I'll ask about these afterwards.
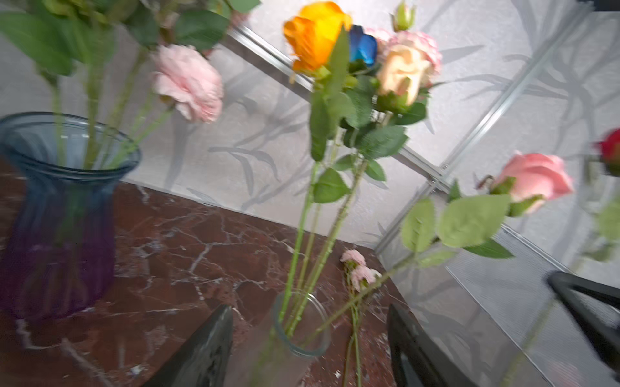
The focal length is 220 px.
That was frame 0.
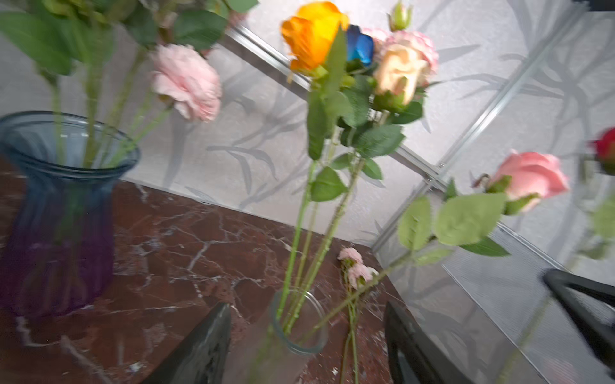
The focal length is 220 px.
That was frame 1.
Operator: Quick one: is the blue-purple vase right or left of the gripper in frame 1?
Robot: left
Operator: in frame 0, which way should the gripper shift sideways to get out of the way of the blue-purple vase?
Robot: right
